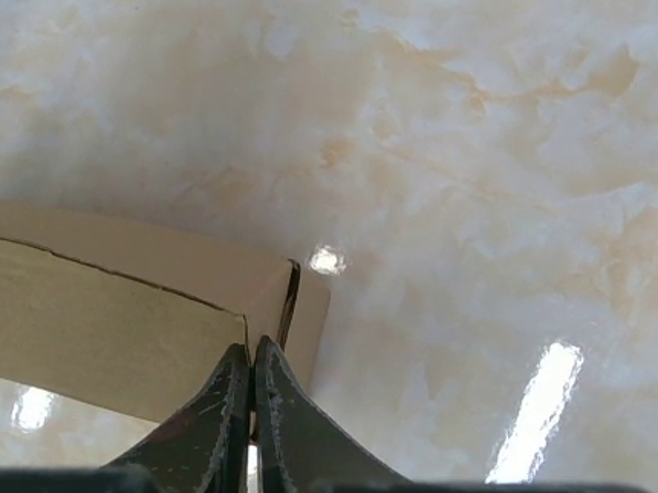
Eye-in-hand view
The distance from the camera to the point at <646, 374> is 238 mm.
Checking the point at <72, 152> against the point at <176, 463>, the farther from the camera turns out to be the point at <72, 152>.
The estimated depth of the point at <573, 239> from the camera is 244 mm.
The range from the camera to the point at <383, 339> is 248 mm.
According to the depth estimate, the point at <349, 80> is 258 mm from the camera.
